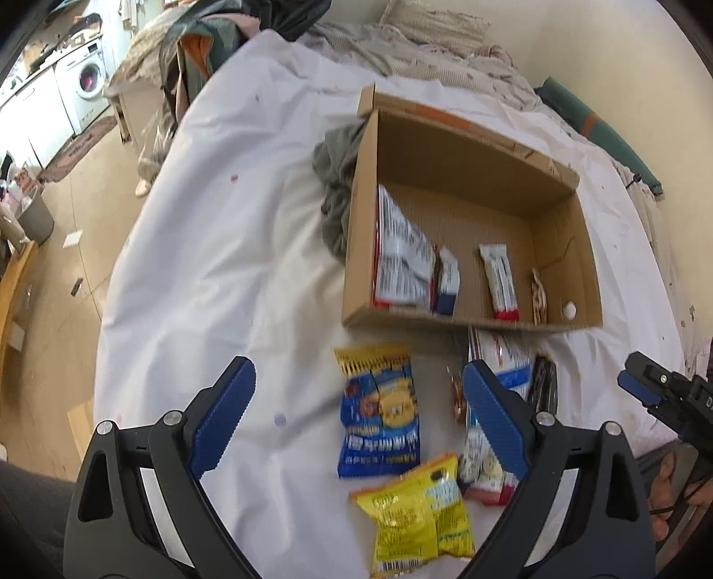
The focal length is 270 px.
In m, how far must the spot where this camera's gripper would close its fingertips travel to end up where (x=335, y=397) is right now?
0.11

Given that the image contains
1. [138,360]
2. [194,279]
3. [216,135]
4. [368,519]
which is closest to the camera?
[368,519]

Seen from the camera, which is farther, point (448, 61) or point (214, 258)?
point (448, 61)

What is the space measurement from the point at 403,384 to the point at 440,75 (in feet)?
2.90

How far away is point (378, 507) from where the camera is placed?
157mm

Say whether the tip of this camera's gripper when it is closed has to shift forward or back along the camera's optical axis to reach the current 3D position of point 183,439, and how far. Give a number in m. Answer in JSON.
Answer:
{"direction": "back", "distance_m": 0.072}

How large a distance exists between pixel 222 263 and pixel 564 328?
13.40 inches

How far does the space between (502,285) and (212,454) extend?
0.31m

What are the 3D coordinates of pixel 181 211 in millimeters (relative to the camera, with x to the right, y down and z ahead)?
(-202, -85, 260)

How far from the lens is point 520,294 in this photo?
309 millimetres

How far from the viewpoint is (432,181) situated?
302 millimetres

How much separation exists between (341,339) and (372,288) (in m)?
0.10

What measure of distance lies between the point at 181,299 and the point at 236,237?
0.09 metres

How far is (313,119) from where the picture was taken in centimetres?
40.5

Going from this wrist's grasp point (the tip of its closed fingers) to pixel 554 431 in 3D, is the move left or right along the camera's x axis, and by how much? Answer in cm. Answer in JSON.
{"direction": "right", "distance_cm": 5.9}

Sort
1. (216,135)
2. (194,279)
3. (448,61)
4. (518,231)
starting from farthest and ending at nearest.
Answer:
(448,61) → (518,231) → (216,135) → (194,279)

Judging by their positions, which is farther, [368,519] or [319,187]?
[319,187]

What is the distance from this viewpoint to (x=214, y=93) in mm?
295

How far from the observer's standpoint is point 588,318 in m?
0.24

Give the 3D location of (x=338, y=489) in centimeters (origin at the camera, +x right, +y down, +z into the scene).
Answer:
(-1.5, 16.5, 17.7)

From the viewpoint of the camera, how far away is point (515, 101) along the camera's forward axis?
2.393 feet

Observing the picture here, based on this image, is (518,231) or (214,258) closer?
(214,258)

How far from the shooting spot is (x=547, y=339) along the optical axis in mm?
290

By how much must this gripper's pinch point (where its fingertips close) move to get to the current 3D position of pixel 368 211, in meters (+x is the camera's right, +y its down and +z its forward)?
(0.008, -0.087, 0.058)

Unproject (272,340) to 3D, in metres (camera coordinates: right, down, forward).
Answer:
(-0.074, 0.048, 0.229)

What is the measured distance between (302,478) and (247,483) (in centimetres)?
4.7

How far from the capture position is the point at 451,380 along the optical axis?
244 mm
